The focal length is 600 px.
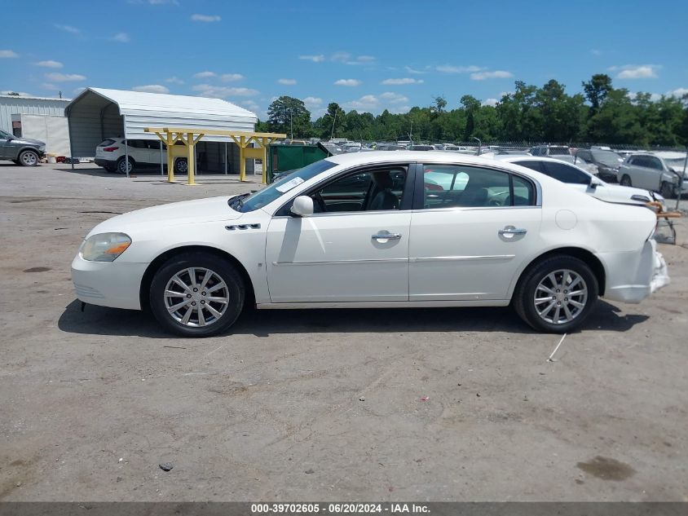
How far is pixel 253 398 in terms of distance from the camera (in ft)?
13.7

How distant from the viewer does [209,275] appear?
5173mm

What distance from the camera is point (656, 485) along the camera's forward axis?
128 inches

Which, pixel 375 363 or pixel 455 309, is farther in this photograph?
pixel 455 309

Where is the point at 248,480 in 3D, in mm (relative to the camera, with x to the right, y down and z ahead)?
(-509, 1183, 3205)

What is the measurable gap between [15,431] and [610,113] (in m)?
60.6

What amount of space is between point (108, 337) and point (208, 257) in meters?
1.13

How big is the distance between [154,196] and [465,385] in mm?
15617

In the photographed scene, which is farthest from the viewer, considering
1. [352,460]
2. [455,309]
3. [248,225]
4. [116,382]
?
[455,309]

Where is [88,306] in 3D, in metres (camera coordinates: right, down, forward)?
(-2.60, 0.50, 6.15)

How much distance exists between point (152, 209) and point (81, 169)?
27991 millimetres

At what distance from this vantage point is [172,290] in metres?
5.19

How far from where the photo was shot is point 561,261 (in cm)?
541

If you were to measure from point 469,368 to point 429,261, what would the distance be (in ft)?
3.40

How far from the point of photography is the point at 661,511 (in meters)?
3.03

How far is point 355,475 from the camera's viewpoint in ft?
10.7

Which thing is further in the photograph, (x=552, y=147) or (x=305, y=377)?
(x=552, y=147)

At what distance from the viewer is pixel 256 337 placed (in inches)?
210

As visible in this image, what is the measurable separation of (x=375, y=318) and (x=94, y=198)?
45.0ft

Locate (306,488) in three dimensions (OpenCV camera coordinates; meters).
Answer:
(-0.20, 1.20, 3.14)

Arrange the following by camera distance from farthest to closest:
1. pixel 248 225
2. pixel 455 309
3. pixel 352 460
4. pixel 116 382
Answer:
pixel 455 309, pixel 248 225, pixel 116 382, pixel 352 460

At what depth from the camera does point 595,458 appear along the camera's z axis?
3497 mm

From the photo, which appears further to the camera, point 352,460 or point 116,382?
point 116,382
